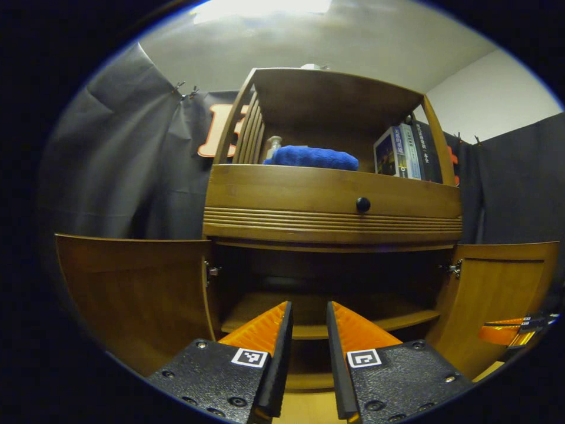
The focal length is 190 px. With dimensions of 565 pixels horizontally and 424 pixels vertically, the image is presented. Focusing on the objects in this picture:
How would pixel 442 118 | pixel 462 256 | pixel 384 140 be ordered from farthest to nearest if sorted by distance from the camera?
pixel 442 118
pixel 384 140
pixel 462 256

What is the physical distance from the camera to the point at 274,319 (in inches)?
4.50

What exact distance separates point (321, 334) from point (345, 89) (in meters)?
0.779

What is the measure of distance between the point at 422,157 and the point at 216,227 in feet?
1.856

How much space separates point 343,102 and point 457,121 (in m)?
1.190

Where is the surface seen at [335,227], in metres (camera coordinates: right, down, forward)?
(0.088, 0.029, 0.303)

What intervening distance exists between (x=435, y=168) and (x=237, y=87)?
1060 millimetres

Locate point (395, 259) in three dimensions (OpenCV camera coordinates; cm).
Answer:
(40.2, 19.8, 57.2)

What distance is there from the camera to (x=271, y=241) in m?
0.309

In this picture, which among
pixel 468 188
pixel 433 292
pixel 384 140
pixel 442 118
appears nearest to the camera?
pixel 433 292

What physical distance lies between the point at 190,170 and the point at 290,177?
61.1 centimetres

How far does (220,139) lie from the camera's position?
1.224 ft

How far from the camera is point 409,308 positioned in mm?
366

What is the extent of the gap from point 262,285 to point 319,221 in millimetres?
437

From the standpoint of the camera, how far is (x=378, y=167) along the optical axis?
2.001 ft

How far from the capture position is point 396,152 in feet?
1.525

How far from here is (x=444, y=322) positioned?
24.8 centimetres

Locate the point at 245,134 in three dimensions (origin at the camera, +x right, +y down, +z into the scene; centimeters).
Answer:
(-12.3, -27.1, 53.6)

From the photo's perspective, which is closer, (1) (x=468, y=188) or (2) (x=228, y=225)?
(2) (x=228, y=225)

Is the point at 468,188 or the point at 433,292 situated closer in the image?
the point at 433,292

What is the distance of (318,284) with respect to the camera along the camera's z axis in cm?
59.8

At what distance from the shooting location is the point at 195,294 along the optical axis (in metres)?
0.271

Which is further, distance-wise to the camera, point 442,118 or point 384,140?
point 442,118
